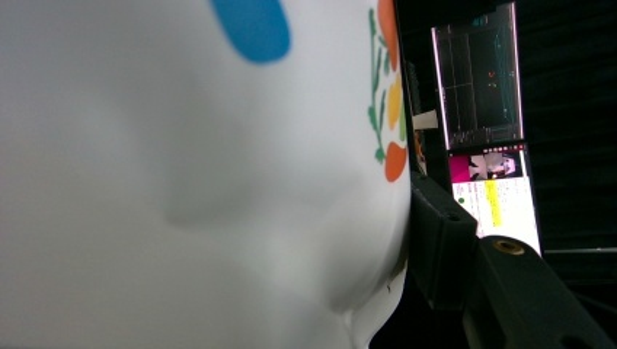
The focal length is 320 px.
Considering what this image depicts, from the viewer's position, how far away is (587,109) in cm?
156.0

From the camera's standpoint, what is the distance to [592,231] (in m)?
1.68

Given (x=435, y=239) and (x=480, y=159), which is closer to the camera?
(x=435, y=239)

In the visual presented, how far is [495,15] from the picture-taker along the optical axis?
5.064ft

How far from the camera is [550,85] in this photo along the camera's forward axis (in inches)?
62.37

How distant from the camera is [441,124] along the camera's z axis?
175.1 cm

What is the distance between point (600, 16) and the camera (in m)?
1.47

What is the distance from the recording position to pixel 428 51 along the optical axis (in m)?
1.69

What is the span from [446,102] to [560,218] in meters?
0.89

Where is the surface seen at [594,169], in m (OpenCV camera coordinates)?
(1.464, -0.024, 1.607)

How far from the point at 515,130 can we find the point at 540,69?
320mm

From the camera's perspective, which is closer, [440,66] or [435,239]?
[435,239]

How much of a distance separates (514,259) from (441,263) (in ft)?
0.05

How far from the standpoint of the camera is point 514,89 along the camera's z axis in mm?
1592

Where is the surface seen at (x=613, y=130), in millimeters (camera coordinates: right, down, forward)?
(1497, -216, 1544)

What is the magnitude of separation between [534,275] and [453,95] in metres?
1.85

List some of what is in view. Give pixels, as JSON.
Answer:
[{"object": "bag", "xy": [182, 181]}]
